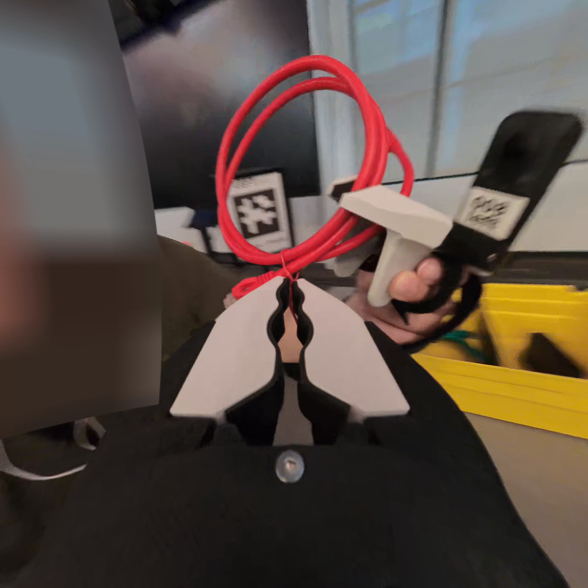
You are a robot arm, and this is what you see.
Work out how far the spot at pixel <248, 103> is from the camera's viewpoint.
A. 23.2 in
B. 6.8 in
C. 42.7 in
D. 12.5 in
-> B. 6.8 in
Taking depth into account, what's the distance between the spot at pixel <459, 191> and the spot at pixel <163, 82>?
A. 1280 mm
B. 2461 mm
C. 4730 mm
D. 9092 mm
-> B. 2461 mm
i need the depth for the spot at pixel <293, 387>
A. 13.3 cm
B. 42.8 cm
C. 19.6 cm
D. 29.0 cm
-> B. 42.8 cm
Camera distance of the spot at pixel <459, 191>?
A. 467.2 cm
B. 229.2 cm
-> B. 229.2 cm
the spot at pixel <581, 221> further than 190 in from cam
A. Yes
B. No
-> B. No
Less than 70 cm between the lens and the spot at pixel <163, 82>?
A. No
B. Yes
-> A. No
